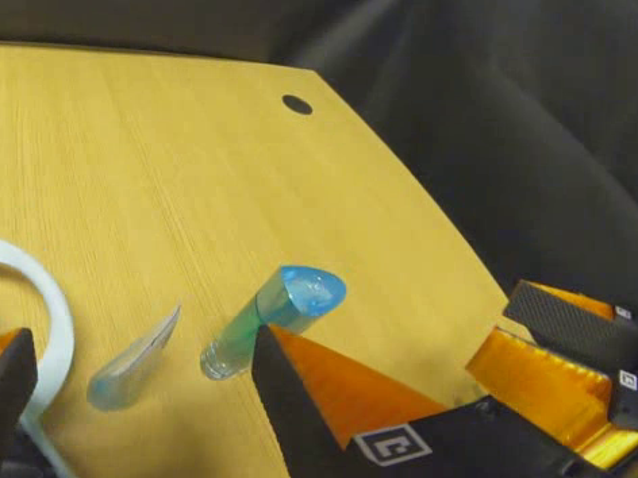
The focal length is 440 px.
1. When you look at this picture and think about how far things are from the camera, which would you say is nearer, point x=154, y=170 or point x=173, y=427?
point x=173, y=427
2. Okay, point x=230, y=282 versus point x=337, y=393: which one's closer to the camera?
point x=337, y=393
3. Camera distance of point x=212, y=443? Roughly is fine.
~0.28 m
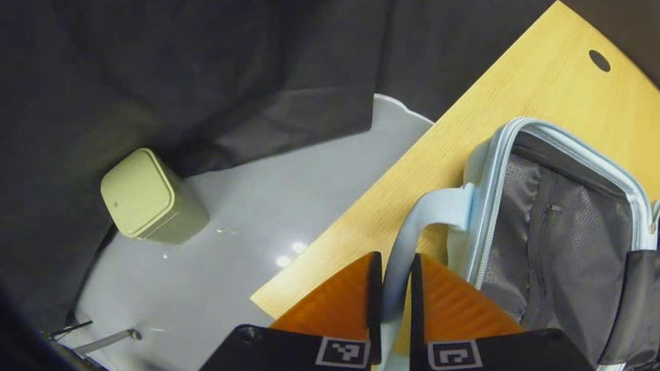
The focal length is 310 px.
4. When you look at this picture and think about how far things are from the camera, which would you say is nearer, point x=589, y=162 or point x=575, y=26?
point x=589, y=162
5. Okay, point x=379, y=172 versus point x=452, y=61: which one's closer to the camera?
point x=452, y=61
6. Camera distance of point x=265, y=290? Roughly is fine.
~0.22 m
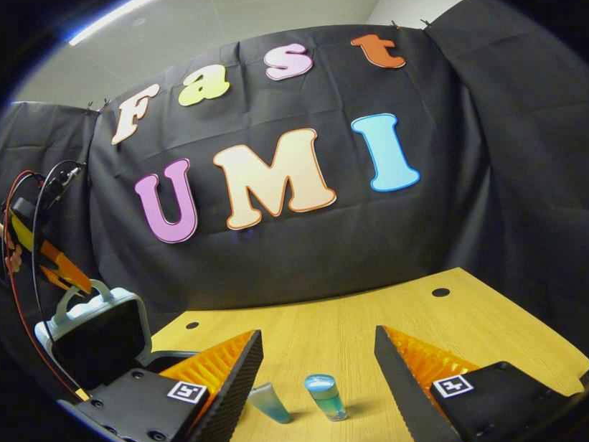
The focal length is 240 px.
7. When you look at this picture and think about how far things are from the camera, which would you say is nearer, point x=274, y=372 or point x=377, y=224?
point x=274, y=372
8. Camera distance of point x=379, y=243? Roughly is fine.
~0.71 m
